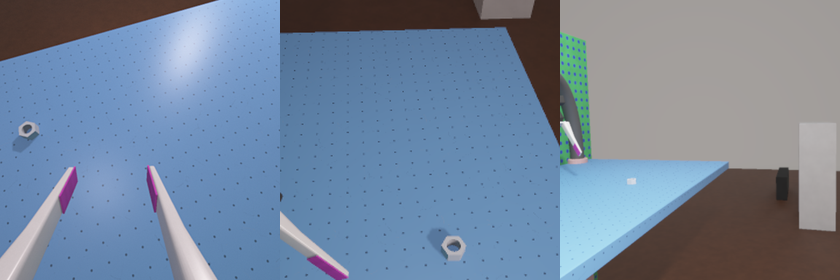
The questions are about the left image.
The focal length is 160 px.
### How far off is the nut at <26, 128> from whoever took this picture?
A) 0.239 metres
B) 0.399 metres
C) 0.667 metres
A

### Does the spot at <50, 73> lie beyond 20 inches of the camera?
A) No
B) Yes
A

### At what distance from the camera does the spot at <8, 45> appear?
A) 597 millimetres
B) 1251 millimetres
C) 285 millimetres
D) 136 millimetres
B

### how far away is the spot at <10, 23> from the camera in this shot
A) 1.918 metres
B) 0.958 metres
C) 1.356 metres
C

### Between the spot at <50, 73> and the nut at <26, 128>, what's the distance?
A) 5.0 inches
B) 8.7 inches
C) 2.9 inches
A

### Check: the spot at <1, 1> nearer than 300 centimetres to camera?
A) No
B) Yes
B

